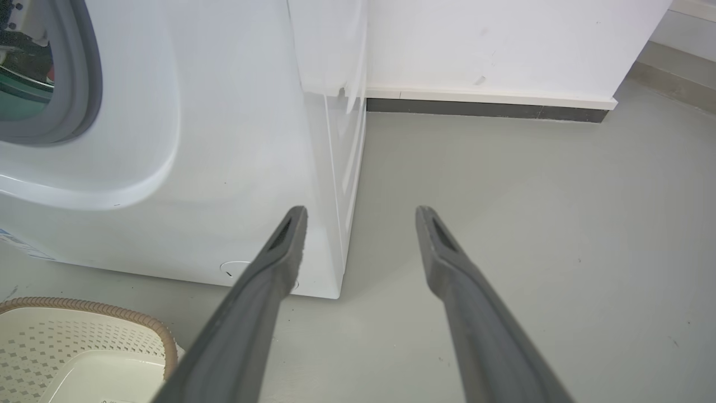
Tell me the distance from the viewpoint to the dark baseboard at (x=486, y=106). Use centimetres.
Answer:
Approx. 77.4 centimetres.
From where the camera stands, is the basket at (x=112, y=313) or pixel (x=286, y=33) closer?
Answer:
Pixel (x=286, y=33).
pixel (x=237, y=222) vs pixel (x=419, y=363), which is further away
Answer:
Pixel (x=419, y=363).
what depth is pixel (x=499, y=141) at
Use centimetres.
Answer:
Approx. 72.6 centimetres.
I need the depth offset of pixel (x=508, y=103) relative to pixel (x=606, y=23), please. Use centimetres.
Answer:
Approx. 17.5 centimetres.
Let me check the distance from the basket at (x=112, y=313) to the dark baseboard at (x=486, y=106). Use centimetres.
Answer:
Approx. 89.3 centimetres.
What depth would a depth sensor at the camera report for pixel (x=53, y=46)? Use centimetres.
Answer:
Approx. 17.9 centimetres.
